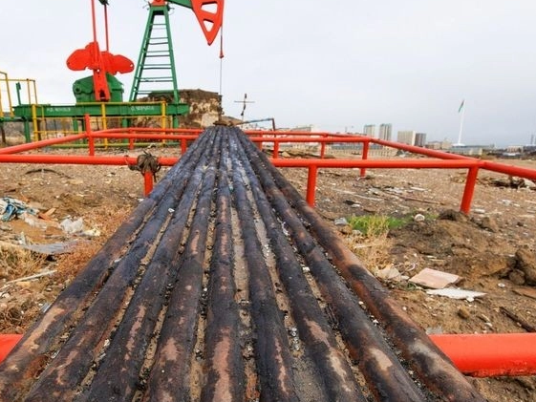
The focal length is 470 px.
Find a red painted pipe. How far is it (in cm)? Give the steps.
Pixel: (373, 163)
Edge pixels: (271, 161), (478, 163)
Size in pixels = √((478 - 271)² + (163 - 161)²) = 207 px
True size ≈ 133.9 cm
Depth = focal length × true size / size in pixels = 470 × 133.9 / 207 = 304.0 cm
